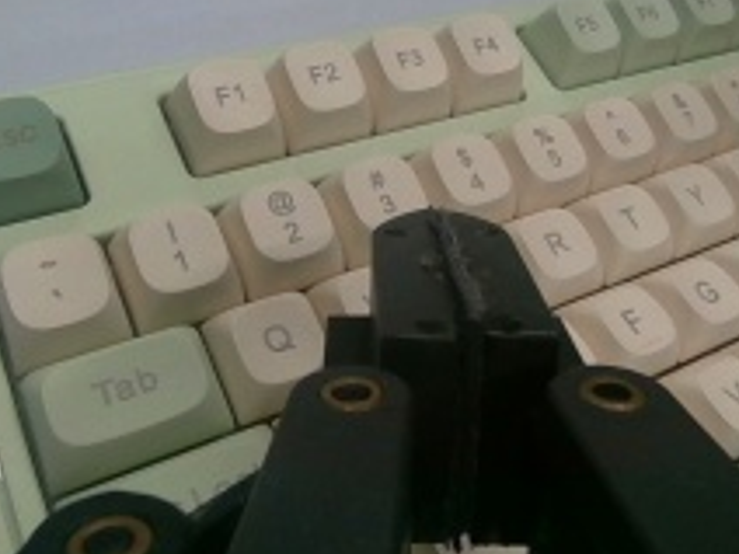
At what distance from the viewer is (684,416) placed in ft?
0.230

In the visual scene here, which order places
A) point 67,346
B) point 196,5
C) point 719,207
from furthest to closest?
point 196,5, point 719,207, point 67,346

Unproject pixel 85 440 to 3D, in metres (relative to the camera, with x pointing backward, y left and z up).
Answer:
(-0.101, 0.038, -0.022)

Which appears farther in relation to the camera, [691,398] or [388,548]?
[691,398]

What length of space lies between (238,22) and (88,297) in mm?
118

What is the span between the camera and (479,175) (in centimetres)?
14.0

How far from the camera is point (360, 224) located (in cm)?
12.9

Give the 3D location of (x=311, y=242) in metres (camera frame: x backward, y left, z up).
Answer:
(-0.124, 0.010, 0.006)

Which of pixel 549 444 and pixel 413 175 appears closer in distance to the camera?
pixel 549 444

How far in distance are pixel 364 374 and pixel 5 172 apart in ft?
0.243

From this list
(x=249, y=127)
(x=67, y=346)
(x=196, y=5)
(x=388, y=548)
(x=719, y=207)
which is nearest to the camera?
(x=388, y=548)

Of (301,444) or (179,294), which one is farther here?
(179,294)

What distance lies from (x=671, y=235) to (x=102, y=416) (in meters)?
0.110

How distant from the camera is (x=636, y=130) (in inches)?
6.13

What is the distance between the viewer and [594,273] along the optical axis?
140 millimetres

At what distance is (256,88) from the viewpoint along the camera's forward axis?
0.135 m

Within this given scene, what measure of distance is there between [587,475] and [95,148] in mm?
102

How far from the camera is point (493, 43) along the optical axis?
15.7 centimetres

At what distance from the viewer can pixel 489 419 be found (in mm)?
77

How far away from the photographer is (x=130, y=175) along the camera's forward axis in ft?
0.428

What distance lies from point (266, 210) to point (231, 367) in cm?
2.7

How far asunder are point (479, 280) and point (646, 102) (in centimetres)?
10.0

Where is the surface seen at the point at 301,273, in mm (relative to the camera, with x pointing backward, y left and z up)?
(-124, 11, 1)
